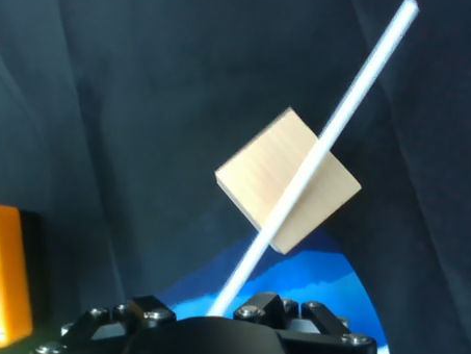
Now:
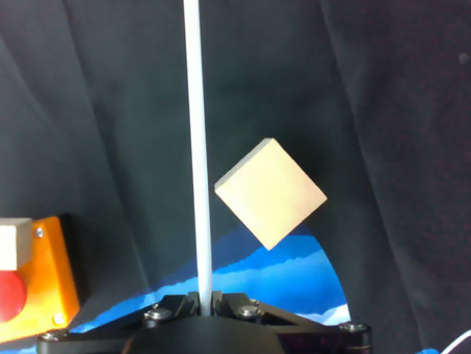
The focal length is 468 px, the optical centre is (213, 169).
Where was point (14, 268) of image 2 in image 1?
out of view
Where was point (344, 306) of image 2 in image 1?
[383, 347]
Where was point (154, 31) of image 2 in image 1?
[153, 6]
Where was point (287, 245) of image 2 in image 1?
[310, 263]
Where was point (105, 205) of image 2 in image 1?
[81, 204]
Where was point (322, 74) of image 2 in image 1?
[349, 56]
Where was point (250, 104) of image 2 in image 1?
[262, 89]
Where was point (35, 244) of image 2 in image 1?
out of view
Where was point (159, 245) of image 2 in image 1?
[145, 256]
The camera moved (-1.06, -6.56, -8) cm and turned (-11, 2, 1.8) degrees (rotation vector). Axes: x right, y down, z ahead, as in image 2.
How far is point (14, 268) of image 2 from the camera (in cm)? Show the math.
Same point in image 1: out of view, so can't triangulate
Depth by eye ~ 31.1 cm
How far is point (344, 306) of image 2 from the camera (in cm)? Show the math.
Same point in image 1: (383, 347)
Lens distortion: small
With the camera's turn undone = (383, 347) rotated by (11, -2, -1.8) degrees = (361, 244)
Shift in y = 244 - 306 = -62 px
Pixels from centre = 244 - 169 = 75 px
Depth = (focal length * move down - pixels from centre * move ahead) / shift = (468 * (-6.56) - 75 * (-8)) / (-62) = (-3070.08 - (-600)) / (-62) = -2470.08 / (-62) = 39.8 cm
